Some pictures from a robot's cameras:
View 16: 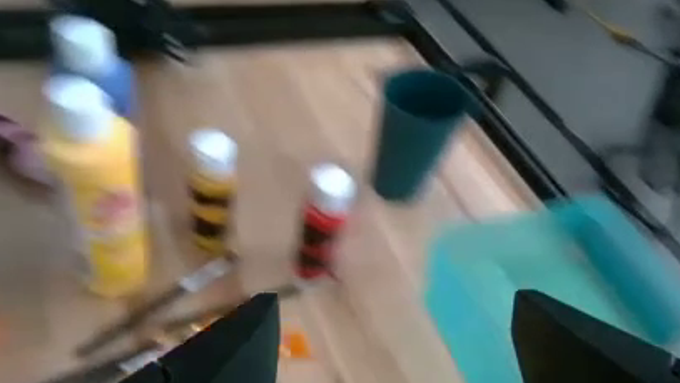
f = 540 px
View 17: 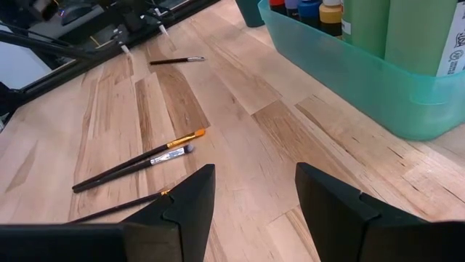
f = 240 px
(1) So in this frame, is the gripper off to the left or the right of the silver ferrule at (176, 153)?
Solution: Right.
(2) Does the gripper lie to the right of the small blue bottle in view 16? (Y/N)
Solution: Y.
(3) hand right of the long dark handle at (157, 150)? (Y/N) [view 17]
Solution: Y.
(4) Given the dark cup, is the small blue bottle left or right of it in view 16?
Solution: Left.
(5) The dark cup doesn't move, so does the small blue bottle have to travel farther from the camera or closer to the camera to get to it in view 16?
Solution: Farther.
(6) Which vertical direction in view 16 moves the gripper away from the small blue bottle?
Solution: Down.
